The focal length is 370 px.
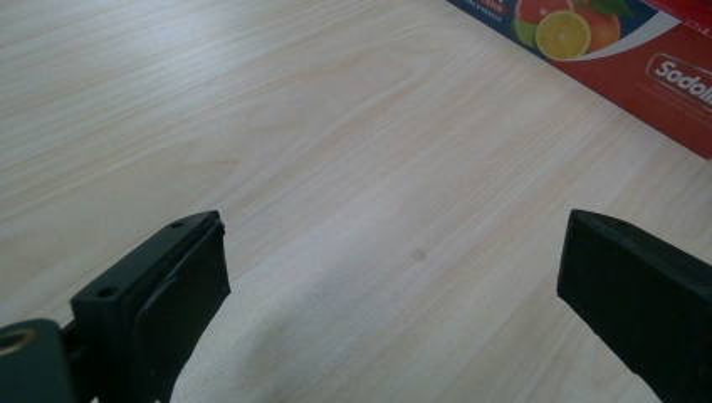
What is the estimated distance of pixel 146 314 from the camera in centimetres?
6.1

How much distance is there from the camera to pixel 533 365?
0.462 ft

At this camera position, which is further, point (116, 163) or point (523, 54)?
point (523, 54)

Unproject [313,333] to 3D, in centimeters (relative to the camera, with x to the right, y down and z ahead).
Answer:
(-1.6, 5.0, 13.8)

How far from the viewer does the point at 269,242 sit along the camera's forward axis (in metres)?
0.15

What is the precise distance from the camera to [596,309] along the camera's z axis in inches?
3.22

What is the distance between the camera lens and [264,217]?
15.9 cm

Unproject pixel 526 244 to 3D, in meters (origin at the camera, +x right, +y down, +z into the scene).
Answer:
(0.078, 0.019, 0.166)

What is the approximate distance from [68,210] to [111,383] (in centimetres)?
12.4

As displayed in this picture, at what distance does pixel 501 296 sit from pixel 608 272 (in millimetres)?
79

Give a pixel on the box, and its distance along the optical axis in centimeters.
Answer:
[638,51], 19.8 centimeters

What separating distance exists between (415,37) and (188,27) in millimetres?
135

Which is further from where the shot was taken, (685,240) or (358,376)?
(685,240)

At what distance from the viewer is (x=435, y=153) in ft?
0.61

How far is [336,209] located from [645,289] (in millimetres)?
116

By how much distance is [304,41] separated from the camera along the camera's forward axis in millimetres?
215

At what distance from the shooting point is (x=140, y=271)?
0.06 meters

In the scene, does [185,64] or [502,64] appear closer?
[185,64]
